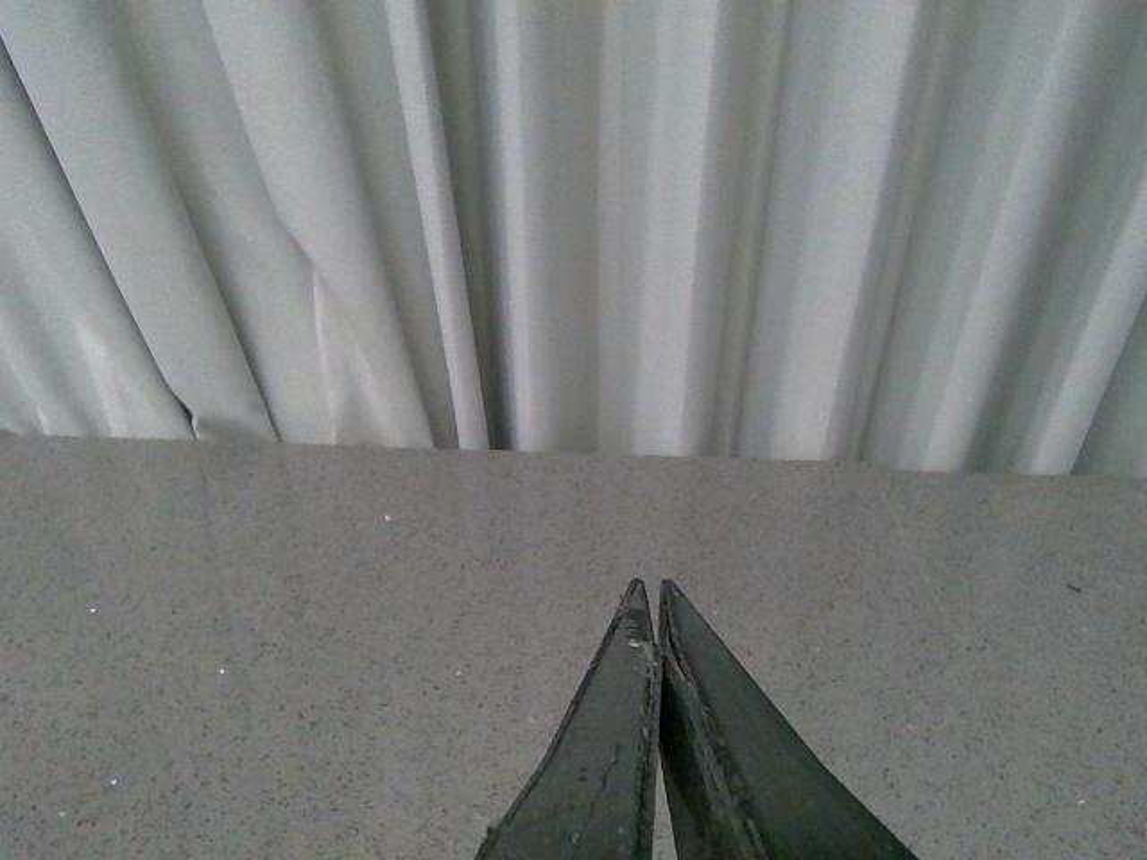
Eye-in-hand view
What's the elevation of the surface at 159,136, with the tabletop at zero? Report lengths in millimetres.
About 281 mm.

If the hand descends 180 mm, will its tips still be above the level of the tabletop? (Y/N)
Y.

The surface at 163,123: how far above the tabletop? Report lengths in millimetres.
About 290 mm.

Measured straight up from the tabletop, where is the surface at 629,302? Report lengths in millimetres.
About 134 mm.

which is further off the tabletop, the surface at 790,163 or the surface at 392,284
The surface at 790,163.

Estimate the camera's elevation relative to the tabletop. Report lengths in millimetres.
About 353 mm.

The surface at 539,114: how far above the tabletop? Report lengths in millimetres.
About 293 mm.

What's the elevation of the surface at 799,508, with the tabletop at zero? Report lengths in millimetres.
About 0 mm.

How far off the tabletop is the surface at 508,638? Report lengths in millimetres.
About 0 mm.

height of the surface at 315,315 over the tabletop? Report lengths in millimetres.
About 129 mm.

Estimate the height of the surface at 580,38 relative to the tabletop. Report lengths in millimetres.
About 343 mm.

